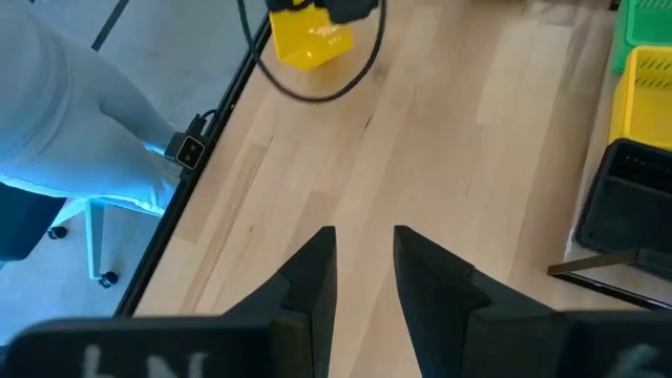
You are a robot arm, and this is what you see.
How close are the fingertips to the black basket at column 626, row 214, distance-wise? Estimated at 15.5 inches.
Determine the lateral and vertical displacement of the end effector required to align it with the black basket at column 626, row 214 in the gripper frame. The gripper should go 11.9 inches right and 3.9 inches down.
